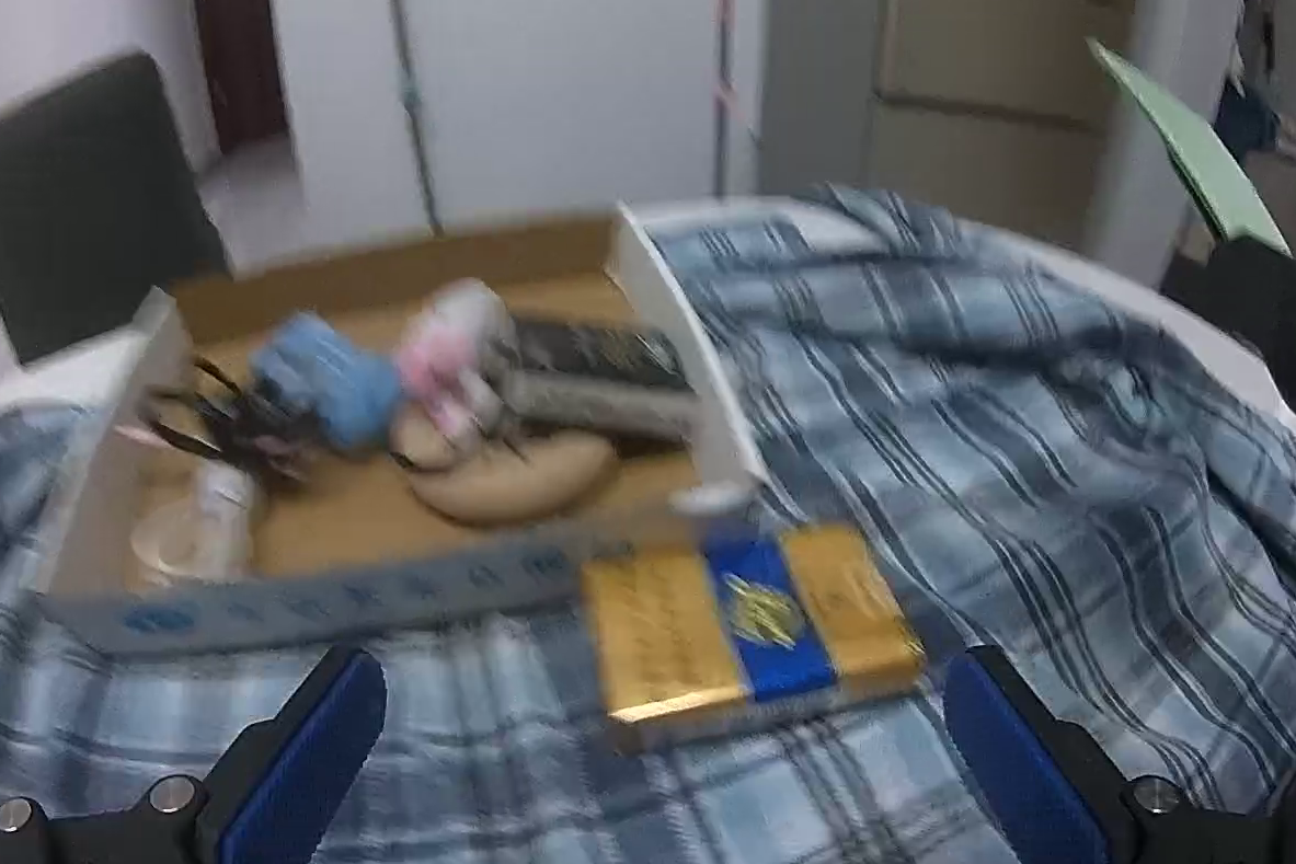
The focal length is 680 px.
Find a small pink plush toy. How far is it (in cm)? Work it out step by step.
Position in the image: (438, 356)
Edge pixels: (419, 405), (508, 316)
Size in pixels = sqrt((508 - 419)^2 + (405 - 316)^2) = 126 px
Physical size: about 4.4 cm
Depth = focal length * physical size / size in pixels = 680 * 4.4 / 126 = 23.7 cm
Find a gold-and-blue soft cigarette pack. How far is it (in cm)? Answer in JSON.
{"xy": [719, 637], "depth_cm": 17.7}
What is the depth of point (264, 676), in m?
0.18
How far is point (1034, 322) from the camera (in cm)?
27.8
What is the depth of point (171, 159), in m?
0.73
